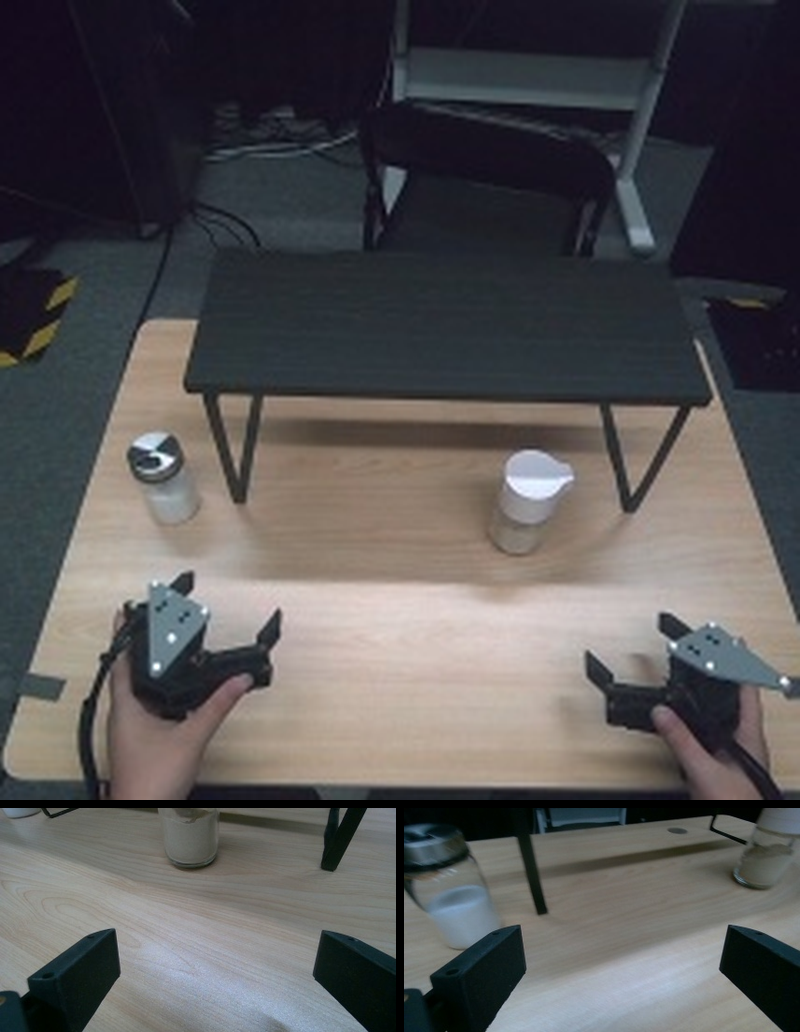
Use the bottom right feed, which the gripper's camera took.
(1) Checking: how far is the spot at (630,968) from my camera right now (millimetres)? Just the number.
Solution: 241
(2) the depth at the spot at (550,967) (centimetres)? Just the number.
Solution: 24.6
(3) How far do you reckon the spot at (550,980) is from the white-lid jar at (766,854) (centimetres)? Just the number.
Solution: 40.9
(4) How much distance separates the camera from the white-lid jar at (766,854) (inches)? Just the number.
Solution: 13.8
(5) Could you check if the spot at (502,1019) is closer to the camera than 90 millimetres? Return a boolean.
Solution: False
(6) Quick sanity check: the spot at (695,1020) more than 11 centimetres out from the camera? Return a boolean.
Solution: True
